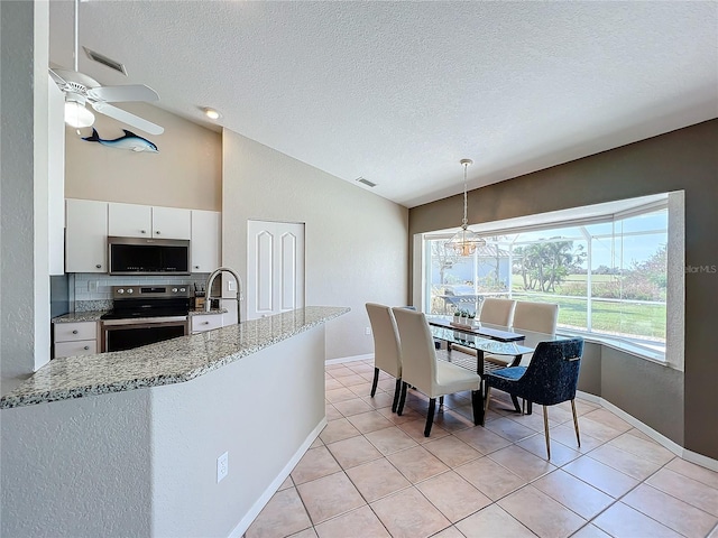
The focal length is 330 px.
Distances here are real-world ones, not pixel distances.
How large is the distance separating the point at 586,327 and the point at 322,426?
11.0ft

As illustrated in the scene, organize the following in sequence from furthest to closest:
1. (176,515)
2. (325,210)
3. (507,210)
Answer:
(325,210) > (507,210) > (176,515)

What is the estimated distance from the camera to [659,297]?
300 centimetres

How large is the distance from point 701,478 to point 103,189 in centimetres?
611

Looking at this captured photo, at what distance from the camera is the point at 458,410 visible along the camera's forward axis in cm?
323

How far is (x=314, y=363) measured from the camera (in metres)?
2.66

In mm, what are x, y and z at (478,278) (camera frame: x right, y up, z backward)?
(1937, -155, -5273)

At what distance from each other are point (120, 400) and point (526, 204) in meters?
3.94

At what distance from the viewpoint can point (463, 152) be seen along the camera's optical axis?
3.36m

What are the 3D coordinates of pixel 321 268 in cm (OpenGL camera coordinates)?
(-55, 1, -473)

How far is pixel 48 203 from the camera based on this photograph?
112cm

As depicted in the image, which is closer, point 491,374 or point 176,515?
point 176,515

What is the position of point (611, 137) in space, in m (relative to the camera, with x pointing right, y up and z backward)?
(2.10, 1.09, -2.70)

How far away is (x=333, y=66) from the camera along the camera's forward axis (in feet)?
7.91

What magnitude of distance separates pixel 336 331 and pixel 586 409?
309cm

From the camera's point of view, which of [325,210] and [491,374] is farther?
[325,210]

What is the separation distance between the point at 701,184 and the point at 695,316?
945 millimetres

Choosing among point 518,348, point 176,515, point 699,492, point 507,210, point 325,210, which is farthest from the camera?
point 325,210

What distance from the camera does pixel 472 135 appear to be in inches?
117

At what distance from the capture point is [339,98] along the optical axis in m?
2.81

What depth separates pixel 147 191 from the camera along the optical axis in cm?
412

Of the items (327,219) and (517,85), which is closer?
(517,85)

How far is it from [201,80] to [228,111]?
54cm
